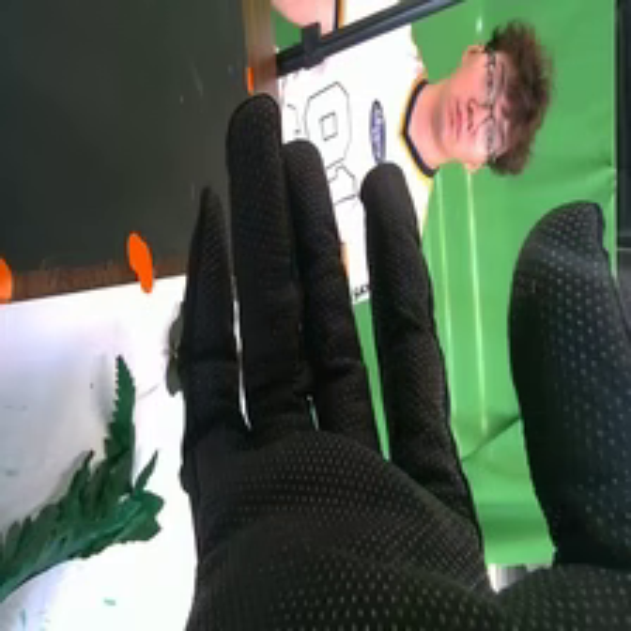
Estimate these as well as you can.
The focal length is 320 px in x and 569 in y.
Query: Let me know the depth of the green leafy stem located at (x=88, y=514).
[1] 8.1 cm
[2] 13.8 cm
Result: 2
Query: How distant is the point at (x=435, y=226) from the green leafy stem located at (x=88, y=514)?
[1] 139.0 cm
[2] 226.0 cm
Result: 1
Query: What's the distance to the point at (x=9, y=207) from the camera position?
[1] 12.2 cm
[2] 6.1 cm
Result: 1
